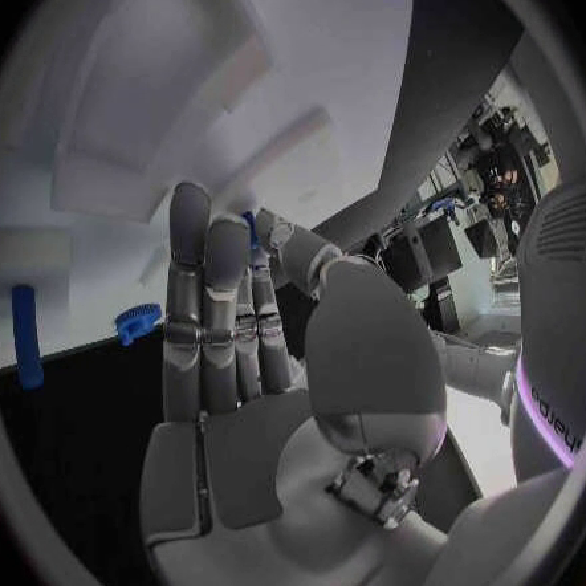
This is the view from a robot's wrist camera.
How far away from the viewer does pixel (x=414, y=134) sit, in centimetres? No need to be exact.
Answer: Roughly 12 cm.
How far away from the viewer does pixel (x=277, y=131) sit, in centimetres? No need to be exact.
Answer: Roughly 7 cm.
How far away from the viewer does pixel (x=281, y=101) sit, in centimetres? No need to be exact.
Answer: Roughly 6 cm.
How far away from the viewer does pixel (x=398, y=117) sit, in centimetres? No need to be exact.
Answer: Roughly 9 cm.
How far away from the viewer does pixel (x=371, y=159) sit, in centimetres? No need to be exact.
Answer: Roughly 14 cm.
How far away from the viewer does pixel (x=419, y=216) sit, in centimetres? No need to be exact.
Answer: Roughly 98 cm.
